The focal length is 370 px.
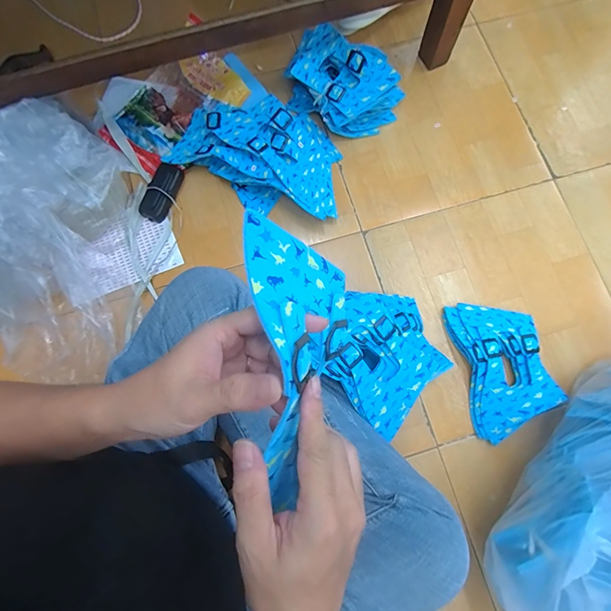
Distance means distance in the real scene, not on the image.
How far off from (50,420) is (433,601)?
43.3cm

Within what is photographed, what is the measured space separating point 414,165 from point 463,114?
0.533 feet

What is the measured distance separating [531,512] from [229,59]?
92.5 centimetres

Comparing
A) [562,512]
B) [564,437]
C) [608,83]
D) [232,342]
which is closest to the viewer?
[232,342]

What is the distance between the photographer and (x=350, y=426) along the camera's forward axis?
0.530m

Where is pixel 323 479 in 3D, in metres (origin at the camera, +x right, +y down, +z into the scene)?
(0.010, 0.100, 0.211)

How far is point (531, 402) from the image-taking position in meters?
0.595

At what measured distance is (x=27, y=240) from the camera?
0.568 meters

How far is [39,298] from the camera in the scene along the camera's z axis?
0.607 metres

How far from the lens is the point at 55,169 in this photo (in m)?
0.605

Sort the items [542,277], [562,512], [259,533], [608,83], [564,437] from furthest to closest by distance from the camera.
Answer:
[608,83]
[542,277]
[564,437]
[562,512]
[259,533]

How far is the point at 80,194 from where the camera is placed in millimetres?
624

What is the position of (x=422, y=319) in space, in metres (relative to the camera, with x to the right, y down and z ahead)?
(0.209, 0.025, 0.658)

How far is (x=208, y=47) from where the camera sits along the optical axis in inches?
23.52

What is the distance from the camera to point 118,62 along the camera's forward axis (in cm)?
57.4

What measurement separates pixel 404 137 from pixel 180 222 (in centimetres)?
47.9

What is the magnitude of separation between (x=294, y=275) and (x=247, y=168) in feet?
1.641

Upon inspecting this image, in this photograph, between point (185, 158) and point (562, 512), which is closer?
point (562, 512)

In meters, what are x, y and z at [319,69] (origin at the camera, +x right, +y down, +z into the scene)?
(0.026, -0.443, 0.691)

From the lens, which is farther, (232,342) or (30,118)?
(30,118)

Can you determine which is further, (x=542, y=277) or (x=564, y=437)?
(x=542, y=277)

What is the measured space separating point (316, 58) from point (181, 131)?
0.956ft

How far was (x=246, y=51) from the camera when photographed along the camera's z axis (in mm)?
780
